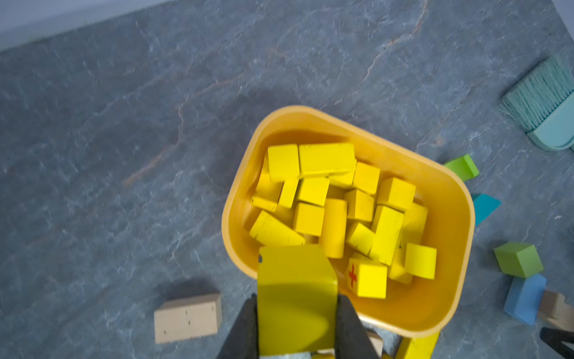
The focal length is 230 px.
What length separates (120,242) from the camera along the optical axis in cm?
25.9

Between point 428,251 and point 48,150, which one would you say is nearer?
point 428,251

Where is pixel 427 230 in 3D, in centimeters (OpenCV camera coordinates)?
(17.2, 5.8, 27.6)

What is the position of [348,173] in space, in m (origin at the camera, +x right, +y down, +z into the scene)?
(0.066, -0.006, 0.242)

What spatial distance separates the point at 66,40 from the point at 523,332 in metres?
0.674

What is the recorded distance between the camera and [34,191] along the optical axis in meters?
0.259

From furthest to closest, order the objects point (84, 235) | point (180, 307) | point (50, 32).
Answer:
point (50, 32)
point (84, 235)
point (180, 307)

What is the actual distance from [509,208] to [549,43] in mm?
272

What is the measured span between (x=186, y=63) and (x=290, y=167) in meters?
0.195

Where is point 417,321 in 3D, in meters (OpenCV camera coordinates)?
(0.131, 0.132, 0.224)

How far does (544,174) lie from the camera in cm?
32.5

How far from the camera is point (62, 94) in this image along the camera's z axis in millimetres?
276

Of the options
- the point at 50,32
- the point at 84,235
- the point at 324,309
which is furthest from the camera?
the point at 50,32

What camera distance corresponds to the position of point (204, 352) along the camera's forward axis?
252 mm

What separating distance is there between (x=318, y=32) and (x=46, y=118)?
0.352 m

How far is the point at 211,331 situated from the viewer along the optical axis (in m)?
0.229

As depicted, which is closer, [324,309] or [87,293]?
[324,309]

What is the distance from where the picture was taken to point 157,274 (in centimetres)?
25.9

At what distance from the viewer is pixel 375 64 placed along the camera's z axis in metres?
0.324

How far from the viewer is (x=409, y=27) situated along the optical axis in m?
0.338

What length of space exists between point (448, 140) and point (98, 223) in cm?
45.4

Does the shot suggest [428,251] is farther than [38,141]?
No

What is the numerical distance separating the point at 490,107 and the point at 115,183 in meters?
0.514
